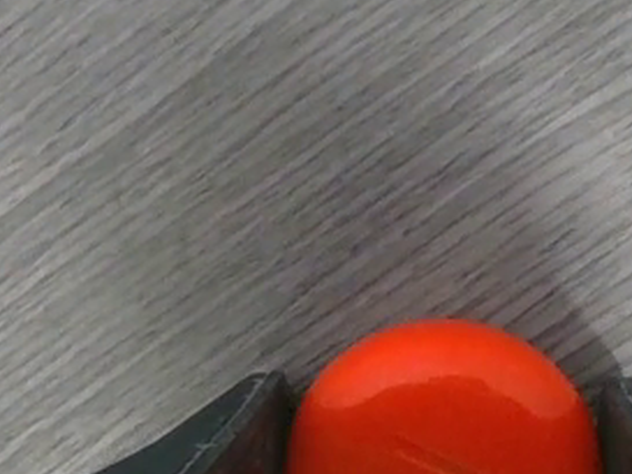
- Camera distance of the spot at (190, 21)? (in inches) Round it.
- Around 6 in.
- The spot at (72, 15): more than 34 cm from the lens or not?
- nope
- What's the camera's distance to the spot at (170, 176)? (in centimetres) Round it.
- It's roughly 15 cm from the lens.
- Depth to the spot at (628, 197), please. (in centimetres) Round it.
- The camera is 14 cm from the spot at (628, 197).
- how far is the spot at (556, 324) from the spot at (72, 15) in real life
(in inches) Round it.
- ~4 in
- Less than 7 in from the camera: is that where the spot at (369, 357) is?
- yep
